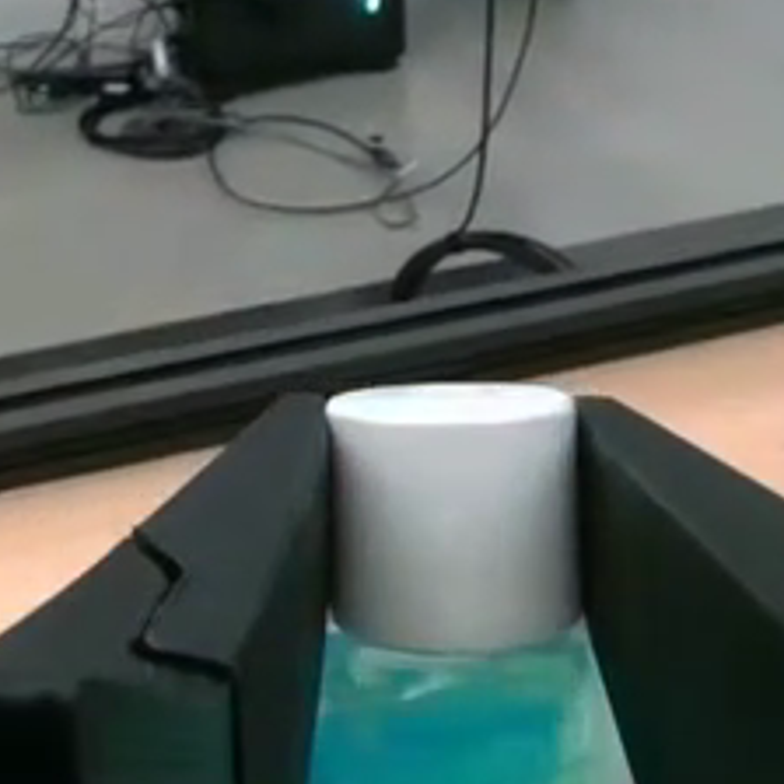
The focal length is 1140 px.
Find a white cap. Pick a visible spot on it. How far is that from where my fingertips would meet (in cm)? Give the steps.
Where the fingertips would meet: at (446, 437), depth ~ 11.0 cm
White cap: at (453, 453), depth ~ 9.4 cm
Forward = object depth - fingertip depth = 9.4 - 11.0 = -1.6 cm
Right of the fingertips ~ -0.1 cm
Down from the fingertips ~ -0.1 cm
Total distance = sqrt(forward**2 + right**2 + down**2) = sqrt((-1.6)**2 + (-0.1)**2 + (-0.1)**2) = 1.6 cm
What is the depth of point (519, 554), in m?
0.093
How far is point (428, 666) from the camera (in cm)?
9.2
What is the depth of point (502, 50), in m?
2.531
